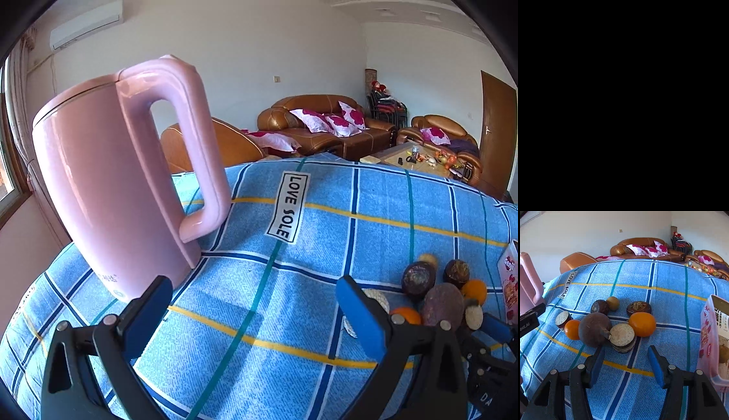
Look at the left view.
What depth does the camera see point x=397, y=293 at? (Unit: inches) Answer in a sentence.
The z-distance from the camera to point x=397, y=293 is 5.7in.
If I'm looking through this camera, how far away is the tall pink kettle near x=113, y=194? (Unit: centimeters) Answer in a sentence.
Measured from the camera, the tall pink kettle near x=113, y=194 is 12.5cm away.
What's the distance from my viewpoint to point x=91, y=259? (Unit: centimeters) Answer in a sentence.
In this image, the depth of point x=91, y=259 is roughly 13.9cm.
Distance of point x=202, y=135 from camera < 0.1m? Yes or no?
No
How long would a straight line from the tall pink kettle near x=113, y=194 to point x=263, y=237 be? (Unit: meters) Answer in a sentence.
The estimated distance from point x=263, y=237 to the tall pink kettle near x=113, y=194 is 0.156m.
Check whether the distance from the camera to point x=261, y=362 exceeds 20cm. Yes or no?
No
